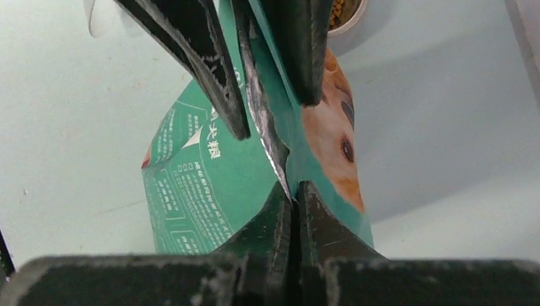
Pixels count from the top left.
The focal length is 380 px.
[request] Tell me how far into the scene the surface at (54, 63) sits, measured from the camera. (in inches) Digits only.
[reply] 17.7
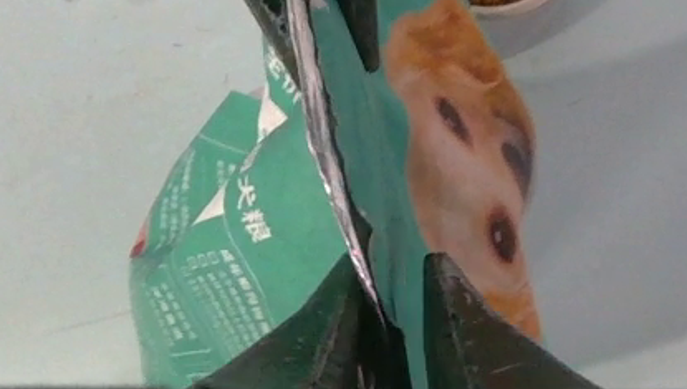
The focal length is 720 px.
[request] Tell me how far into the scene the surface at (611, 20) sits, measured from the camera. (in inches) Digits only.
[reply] 19.2
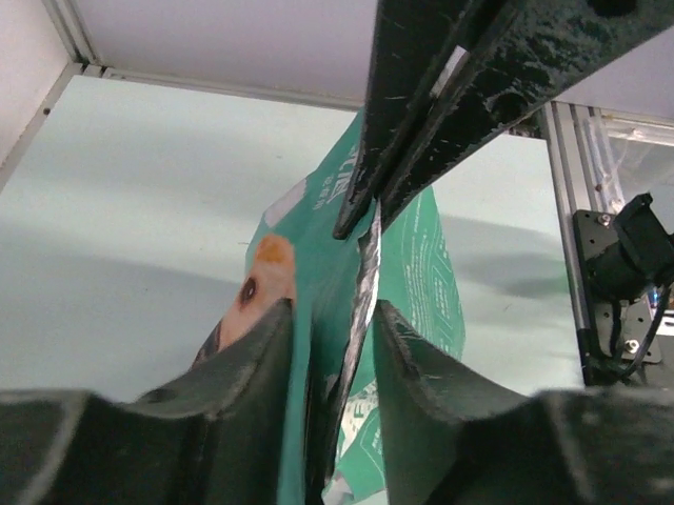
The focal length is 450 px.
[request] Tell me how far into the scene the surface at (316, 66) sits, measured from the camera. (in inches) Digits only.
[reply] 27.6
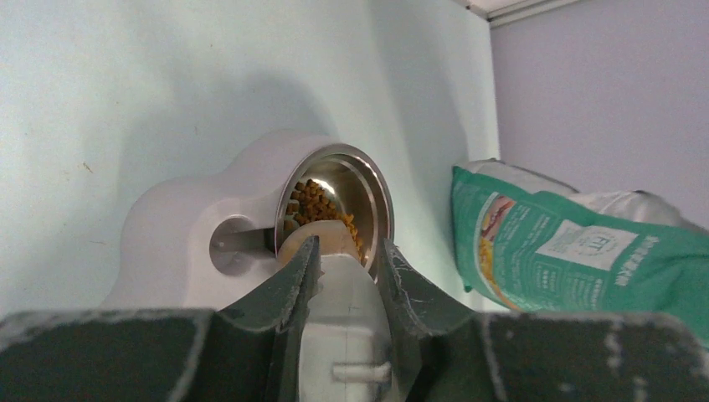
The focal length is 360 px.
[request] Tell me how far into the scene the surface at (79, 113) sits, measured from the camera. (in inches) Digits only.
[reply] 7.6
